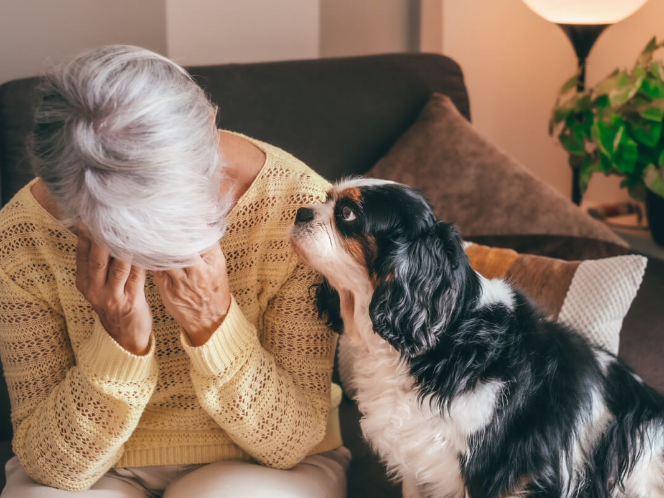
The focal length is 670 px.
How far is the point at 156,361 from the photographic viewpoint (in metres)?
1.20

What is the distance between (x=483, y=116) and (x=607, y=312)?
1.62 metres

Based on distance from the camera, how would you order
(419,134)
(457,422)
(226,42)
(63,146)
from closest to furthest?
(63,146)
(457,422)
(419,134)
(226,42)

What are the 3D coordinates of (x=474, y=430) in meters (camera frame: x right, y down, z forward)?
(0.23, 0.29, 1.07)

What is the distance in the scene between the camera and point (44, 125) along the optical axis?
2.94 feet

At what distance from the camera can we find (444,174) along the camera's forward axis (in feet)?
6.17

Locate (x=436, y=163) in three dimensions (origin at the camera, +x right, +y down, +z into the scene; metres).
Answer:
(0.29, -0.24, 1.88)

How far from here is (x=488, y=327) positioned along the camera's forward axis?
108 cm

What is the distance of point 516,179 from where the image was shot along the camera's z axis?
1.85 meters

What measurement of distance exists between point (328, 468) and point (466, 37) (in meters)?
1.92

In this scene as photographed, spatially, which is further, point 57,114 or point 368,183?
point 368,183

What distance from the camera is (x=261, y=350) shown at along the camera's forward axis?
3.87 feet

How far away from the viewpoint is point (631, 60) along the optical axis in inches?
105

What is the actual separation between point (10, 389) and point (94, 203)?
0.57m

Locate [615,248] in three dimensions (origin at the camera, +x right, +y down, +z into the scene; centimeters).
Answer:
(74, 0, 177)

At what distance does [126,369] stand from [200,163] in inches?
15.5

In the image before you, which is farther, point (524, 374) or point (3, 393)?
point (3, 393)

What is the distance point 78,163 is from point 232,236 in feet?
1.24

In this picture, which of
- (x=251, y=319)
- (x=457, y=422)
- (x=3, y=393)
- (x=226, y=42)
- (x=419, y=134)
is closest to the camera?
(x=457, y=422)

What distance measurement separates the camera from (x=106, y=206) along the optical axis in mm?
877

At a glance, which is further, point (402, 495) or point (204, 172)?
point (402, 495)

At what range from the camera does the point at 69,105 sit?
34.6 inches

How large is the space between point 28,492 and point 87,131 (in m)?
0.71
